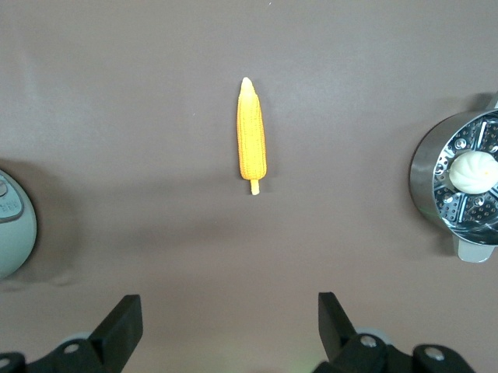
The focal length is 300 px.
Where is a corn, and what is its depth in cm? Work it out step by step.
Position in the image: (251, 148)
Edges: (245, 77), (255, 194)
Apparent span = sqrt((255 - 245)^2 + (194 - 77)^2) = 117 px
Actual span ≈ 21.2 cm
Distance from the camera = focal length * actual span / apparent span = 300 * 21.2 / 117 = 54.4 cm
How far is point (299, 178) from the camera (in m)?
0.584
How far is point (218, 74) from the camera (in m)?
0.550
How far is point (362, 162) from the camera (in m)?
0.575
